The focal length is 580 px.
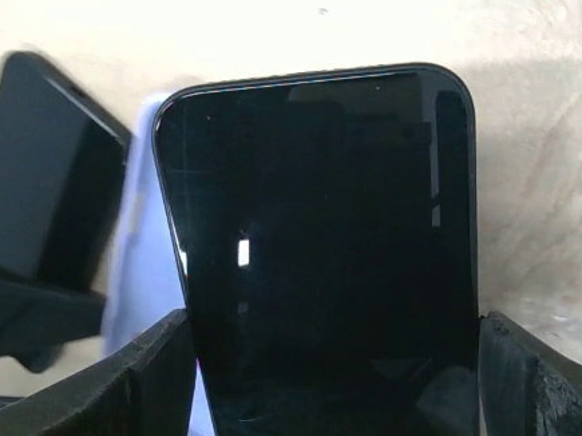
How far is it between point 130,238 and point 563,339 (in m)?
0.166

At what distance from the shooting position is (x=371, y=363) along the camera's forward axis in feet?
0.469

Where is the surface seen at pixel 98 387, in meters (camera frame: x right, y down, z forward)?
(-0.031, 0.027, 0.095)

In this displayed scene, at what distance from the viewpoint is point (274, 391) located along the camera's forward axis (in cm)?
14.7

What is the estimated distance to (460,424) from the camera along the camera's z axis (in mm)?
147

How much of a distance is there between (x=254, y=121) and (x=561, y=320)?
11.1 centimetres

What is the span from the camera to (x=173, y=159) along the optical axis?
0.436 feet

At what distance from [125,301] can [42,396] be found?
0.160 metres

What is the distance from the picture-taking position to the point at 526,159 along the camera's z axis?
0.162 meters

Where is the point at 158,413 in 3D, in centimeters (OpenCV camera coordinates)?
(-2.6, 3.8, 11.3)

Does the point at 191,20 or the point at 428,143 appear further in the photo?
the point at 191,20

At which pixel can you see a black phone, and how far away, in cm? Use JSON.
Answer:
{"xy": [329, 309], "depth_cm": 14.0}

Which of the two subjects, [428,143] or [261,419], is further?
[261,419]

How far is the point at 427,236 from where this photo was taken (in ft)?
0.437

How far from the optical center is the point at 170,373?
12.2 cm

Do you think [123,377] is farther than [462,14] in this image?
No

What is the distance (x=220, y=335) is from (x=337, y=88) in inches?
2.56

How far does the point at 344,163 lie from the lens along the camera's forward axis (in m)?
0.130
